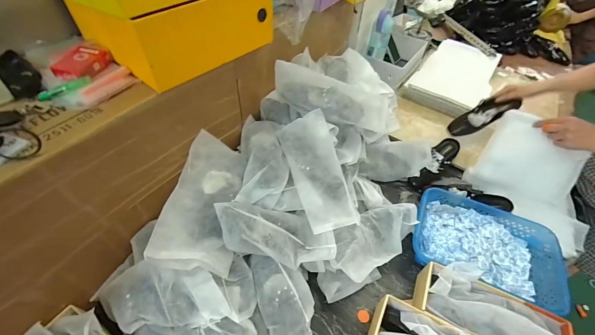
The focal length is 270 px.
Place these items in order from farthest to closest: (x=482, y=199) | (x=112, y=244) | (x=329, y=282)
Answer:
(x=482, y=199) > (x=329, y=282) > (x=112, y=244)

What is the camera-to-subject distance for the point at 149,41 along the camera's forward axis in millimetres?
439

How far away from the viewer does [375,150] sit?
3.017 ft

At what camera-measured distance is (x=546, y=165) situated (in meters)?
0.764

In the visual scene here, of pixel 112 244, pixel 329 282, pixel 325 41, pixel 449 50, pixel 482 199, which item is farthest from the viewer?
pixel 449 50

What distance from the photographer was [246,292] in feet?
1.997

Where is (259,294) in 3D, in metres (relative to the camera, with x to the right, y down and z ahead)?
(-0.086, 0.286, 0.615)

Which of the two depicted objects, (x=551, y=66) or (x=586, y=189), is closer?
(x=586, y=189)

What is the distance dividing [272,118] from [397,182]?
0.466m

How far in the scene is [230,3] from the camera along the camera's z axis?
53.5cm

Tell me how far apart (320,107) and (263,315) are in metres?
0.522

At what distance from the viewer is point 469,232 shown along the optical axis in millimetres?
747

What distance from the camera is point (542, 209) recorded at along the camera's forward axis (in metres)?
0.795

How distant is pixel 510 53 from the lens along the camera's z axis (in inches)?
60.63

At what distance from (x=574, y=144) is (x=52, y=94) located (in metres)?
1.119

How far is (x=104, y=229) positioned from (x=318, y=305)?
0.493 metres

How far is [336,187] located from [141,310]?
47.6cm

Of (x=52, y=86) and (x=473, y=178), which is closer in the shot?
(x=52, y=86)

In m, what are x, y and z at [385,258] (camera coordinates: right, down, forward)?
(0.215, 0.222, 0.669)

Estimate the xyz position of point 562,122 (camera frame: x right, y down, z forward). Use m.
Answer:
(0.644, -0.108, 0.662)

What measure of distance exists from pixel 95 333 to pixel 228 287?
0.252m

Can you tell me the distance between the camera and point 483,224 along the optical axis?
764 millimetres

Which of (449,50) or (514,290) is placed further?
(449,50)
